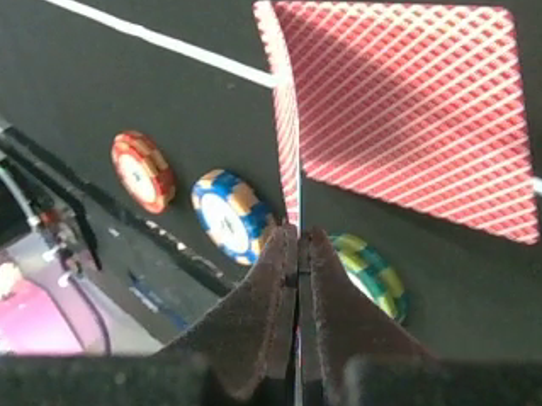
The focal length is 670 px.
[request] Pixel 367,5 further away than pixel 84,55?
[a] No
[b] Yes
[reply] [a] No
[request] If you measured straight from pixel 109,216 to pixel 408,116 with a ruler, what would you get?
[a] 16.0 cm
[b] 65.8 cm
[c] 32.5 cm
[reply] [c] 32.5 cm
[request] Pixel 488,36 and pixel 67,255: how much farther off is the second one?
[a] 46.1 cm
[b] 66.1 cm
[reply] [a] 46.1 cm
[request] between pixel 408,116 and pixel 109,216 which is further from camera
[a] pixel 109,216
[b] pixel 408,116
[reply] [a] pixel 109,216
